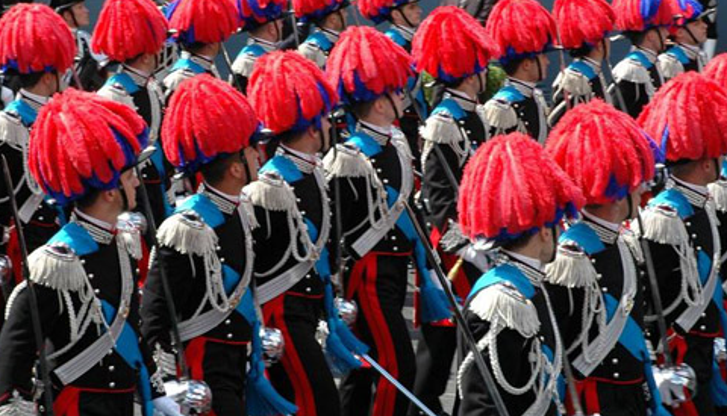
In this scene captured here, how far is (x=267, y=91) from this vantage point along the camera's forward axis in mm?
6576

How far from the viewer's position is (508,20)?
936 cm

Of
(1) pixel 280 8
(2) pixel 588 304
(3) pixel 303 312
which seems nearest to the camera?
(2) pixel 588 304

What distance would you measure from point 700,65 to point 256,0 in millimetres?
3271

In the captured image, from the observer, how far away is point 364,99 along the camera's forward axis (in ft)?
24.3

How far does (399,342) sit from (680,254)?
1465 mm

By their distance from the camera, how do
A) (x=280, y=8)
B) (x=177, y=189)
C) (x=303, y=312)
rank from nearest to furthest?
(x=303, y=312) → (x=177, y=189) → (x=280, y=8)

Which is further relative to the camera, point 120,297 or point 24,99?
point 24,99

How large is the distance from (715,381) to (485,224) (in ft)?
5.94

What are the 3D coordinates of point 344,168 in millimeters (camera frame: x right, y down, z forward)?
(-79, -164, 7113)

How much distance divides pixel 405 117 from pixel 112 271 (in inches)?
218

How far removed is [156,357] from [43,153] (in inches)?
34.7

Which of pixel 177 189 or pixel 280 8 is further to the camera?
pixel 280 8

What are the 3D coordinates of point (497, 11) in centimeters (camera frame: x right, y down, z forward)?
(75, -110, 954)

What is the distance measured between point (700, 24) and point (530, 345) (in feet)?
24.2

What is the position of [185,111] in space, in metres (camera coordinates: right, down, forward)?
(-0.62, -0.34, 5.96)

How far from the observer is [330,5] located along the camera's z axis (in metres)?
11.3

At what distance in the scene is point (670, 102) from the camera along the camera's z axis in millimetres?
6340

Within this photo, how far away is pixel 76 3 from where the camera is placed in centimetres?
1109

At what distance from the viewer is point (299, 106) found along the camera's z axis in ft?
21.5

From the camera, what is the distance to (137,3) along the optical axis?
911 centimetres

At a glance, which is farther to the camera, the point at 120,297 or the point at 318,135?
the point at 318,135

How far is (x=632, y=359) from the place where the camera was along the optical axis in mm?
5579
